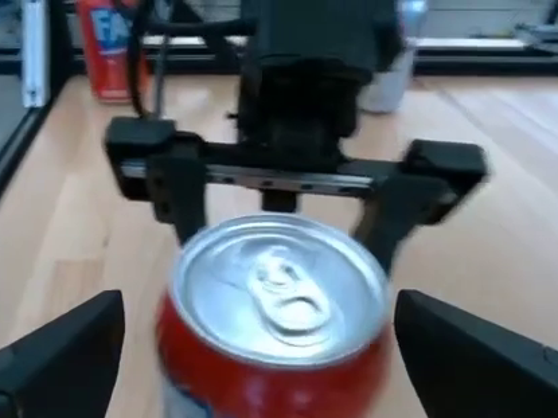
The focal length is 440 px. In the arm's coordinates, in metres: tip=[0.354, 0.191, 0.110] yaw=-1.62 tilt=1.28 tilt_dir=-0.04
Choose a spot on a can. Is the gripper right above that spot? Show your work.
Can: at (280, 338)
Spot straight below the gripper: (261, 320)
Gap right in the image ~ 0.003 m
Gap up in the image ~ -0.013 m
Image right, in the arm's axes = (cos(yaw), sin(yaw)) = (cos(-1.62), sin(-1.62)) = (-0.049, -0.999)
Image up, in the arm's axes = (-sin(yaw), cos(yaw)) = (0.999, -0.049)
Move = gap right * image right + gap up * image up = 0.003 * (-0.049, -0.999) + (-0.013) * (0.999, -0.049) = (-0.013, -0.002) m
Target = tip + move = (0.354, 0.191) + (-0.013, -0.002) = (0.341, 0.189) m
Length of the move = sqrt((-0.013)**2 + (-0.002)**2) = 0.013 m
Lined up (within 0.02 m)? 0.013 < 0.02, so yes
